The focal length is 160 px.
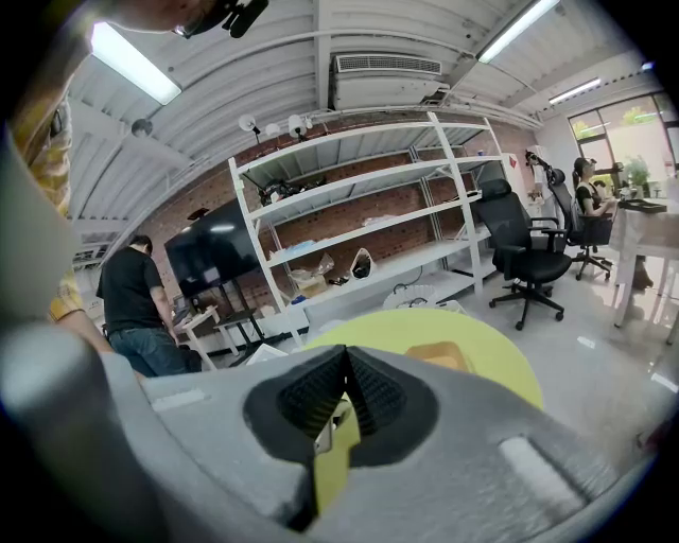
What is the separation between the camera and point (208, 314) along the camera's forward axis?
5.246 ft

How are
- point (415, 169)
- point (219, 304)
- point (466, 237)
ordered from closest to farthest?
1. point (415, 169)
2. point (466, 237)
3. point (219, 304)

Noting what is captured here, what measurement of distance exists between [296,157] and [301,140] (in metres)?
0.165

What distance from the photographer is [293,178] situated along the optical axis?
5.609 feet

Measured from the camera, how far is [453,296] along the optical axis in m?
1.623

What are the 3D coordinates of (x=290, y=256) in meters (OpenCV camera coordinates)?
(-0.420, -0.088, 1.264)

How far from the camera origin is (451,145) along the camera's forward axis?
1.759 m

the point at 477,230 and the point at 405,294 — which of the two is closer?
the point at 405,294

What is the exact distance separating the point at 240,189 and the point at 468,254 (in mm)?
2975

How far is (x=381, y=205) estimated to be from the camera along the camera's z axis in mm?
1895

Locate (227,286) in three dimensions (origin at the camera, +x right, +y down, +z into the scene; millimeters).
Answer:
(-1498, 262, 1836)

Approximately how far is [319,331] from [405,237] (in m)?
1.552

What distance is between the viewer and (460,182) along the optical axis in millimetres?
1283

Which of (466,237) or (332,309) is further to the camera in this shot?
(332,309)

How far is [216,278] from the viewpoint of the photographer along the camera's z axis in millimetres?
1442

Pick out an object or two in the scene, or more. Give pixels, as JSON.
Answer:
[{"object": "dark shirt", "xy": [132, 301]}]

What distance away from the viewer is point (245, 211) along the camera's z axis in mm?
1156

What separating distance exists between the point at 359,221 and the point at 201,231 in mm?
1770
